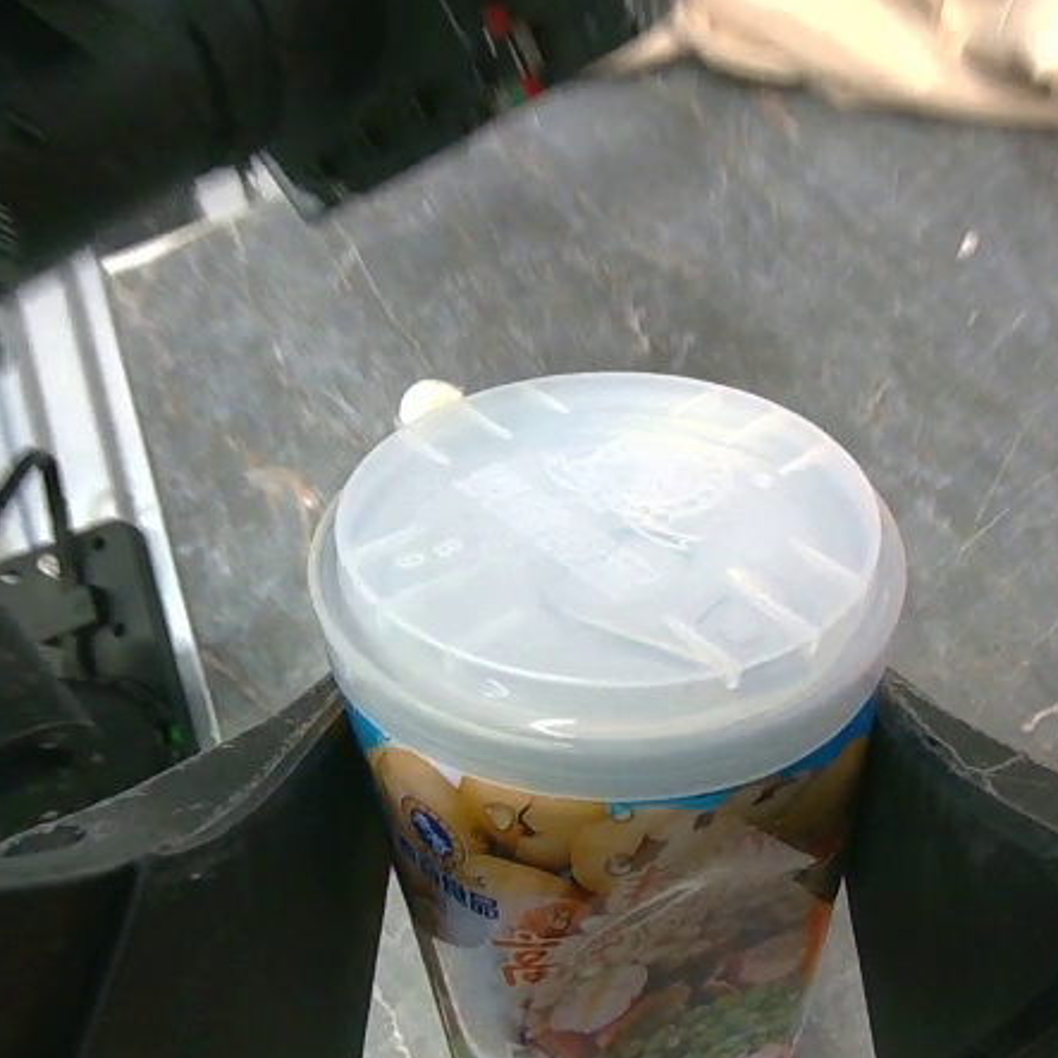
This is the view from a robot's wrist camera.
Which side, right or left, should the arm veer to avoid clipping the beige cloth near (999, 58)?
left

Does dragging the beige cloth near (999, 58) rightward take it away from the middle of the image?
yes

